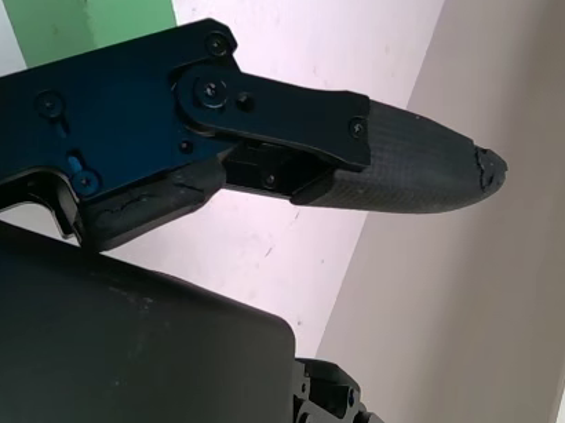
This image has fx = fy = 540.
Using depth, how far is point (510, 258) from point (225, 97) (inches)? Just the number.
31.2

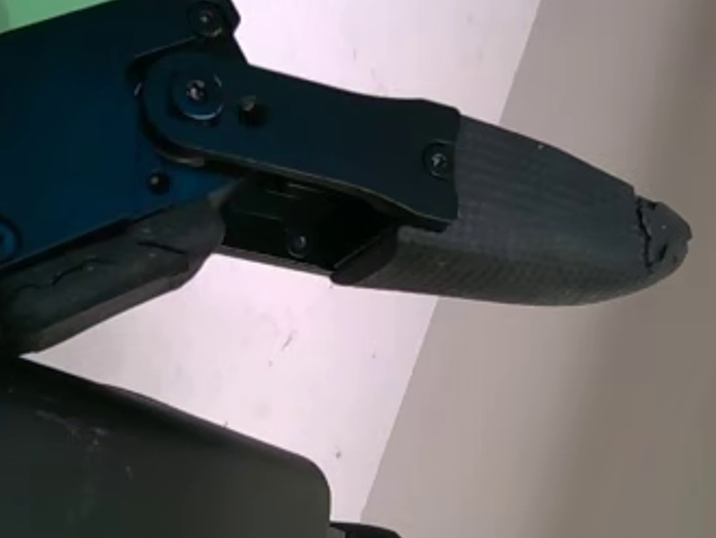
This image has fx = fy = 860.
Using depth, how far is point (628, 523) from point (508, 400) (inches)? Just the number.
5.7

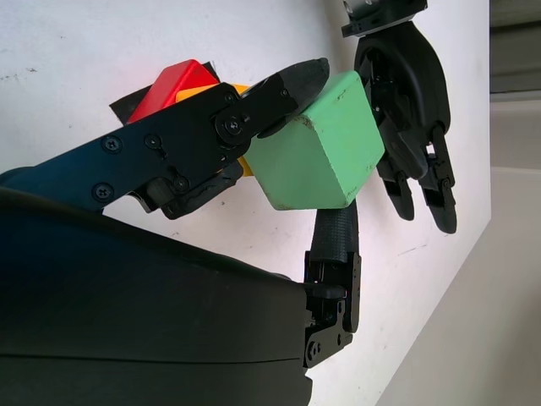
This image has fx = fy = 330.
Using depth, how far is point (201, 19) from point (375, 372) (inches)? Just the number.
23.4

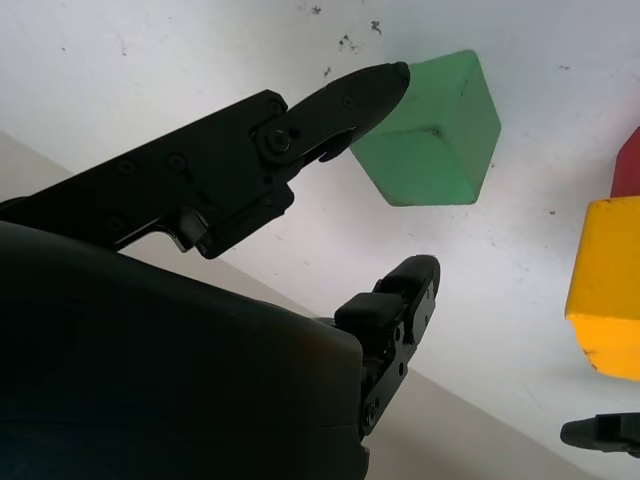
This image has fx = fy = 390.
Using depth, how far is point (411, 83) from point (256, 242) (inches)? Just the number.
14.3

